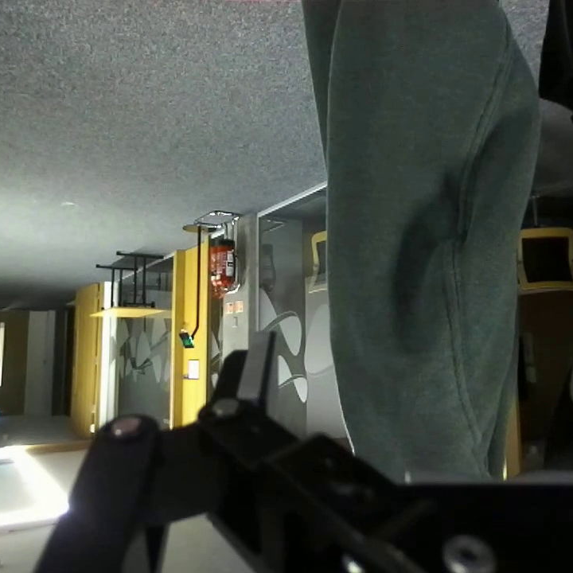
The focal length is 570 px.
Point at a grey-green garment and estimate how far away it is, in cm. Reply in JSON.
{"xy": [424, 86], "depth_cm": 24.4}
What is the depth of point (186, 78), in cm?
278.1
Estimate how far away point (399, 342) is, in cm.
24.1
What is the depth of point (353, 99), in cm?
24.3
